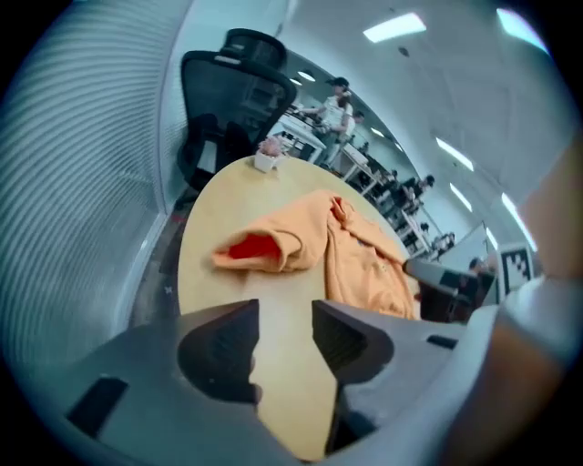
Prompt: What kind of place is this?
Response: It is a large, brightly lit indoor workspace with people and desks in the background.

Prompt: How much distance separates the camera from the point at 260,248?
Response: around 175 mm

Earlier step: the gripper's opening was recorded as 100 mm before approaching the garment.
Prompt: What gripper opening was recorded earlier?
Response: 100 mm

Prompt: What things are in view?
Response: Orange garment, table, black office chair, small potted plant, gripper jaws, people, ceiling lights

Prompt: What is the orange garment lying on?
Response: On the table

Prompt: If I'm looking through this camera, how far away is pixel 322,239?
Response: around 264 mm

